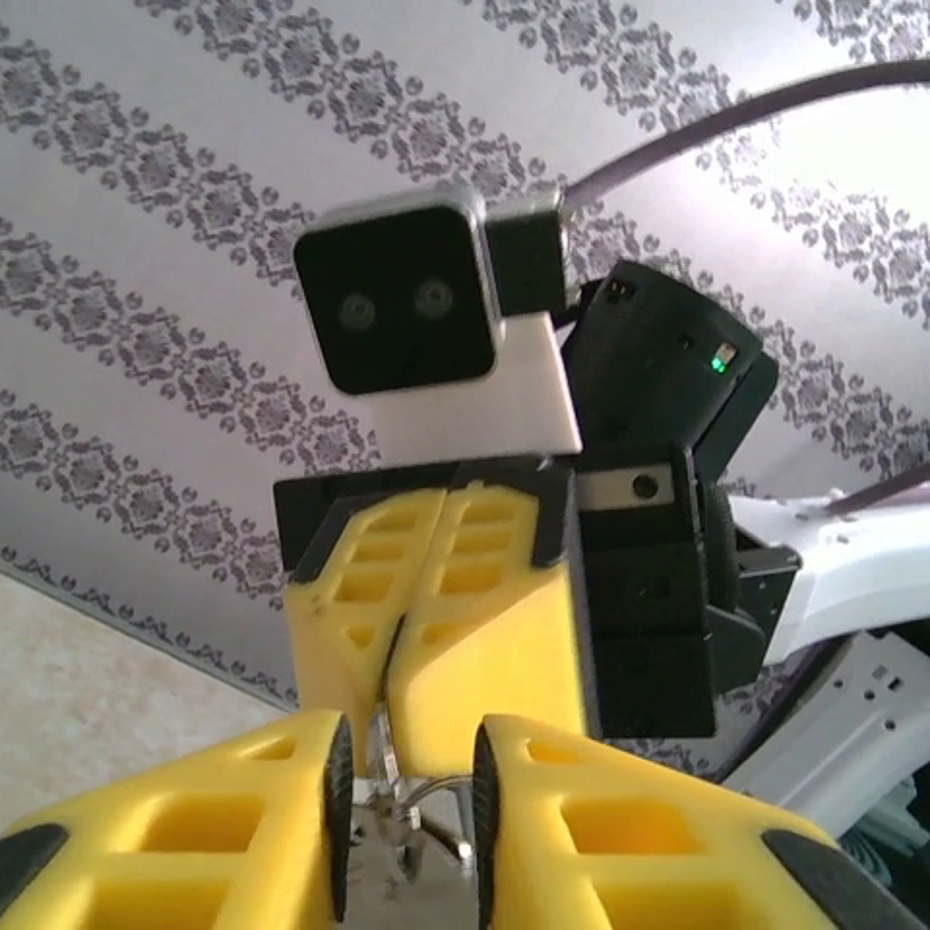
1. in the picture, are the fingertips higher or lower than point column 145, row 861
Higher
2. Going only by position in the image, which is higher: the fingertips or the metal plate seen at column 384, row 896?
The fingertips
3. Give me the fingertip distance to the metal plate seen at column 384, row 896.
About 2.6 cm
